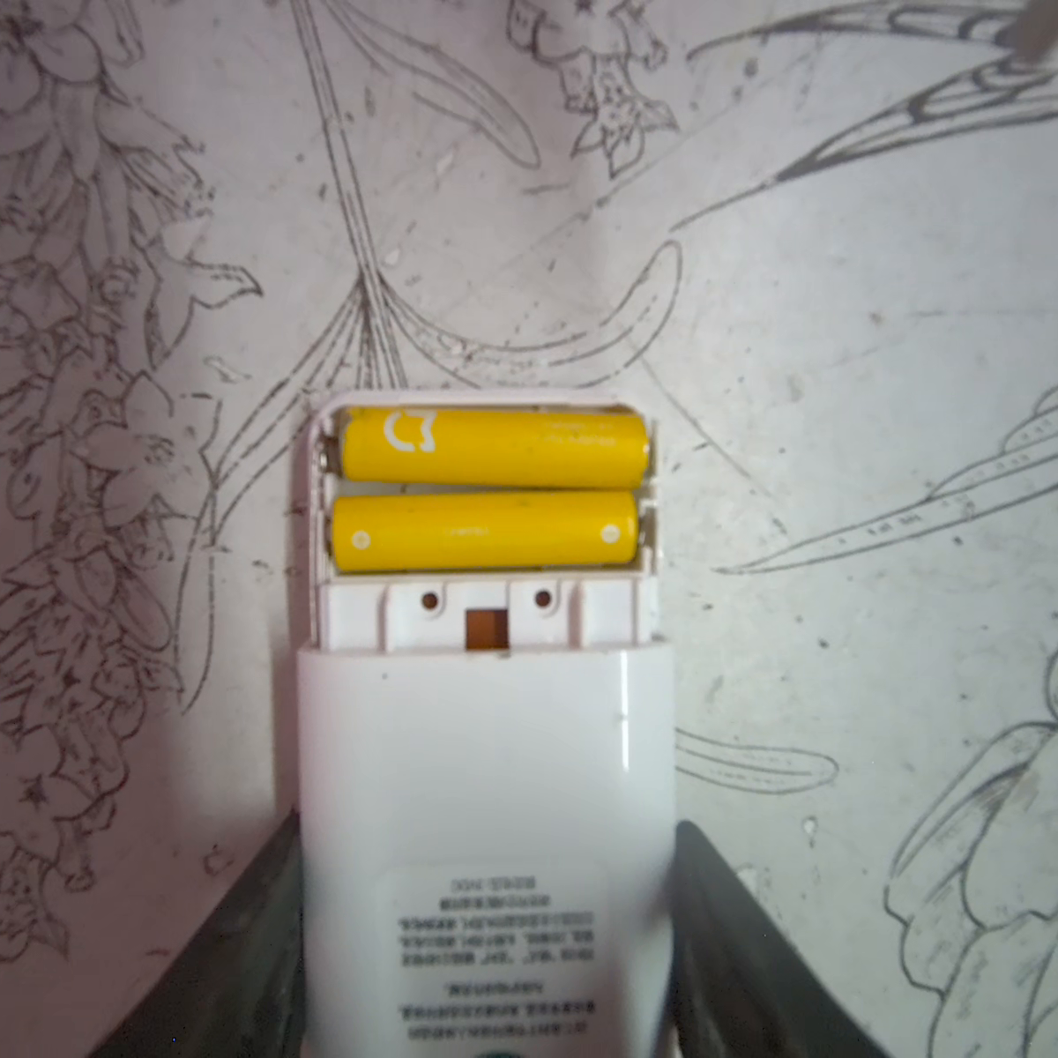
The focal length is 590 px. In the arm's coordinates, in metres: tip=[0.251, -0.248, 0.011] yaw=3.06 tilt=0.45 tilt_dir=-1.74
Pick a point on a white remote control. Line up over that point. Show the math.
White remote control: pixel (480, 751)
Where the gripper would land: (484, 861)
Error right in the picture ≈ -0.002 m
Error up in the picture ≈ 0.022 m
Picture right, in the arm's axes = (cos(yaw), sin(yaw)) = (cos(3.06), sin(3.06)) = (-0.997, 0.082)
Picture up, in the arm's axes = (-sin(yaw), cos(yaw)) = (-0.082, -0.997)
Move = error right * picture right + error up * picture up = -0.002 * (-0.997, 0.082) + 0.022 * (-0.082, -0.997) = (0.000, -0.022) m
Target = tip + move = (0.251, -0.248) + (0.000, -0.022) = (0.251, -0.270) m
Length of the move = sqrt(0.000^2 + (-0.022)^2) = 0.022 m
Lined up to begin with (within 0.02 m)? 0.022 >= 0.02, so no
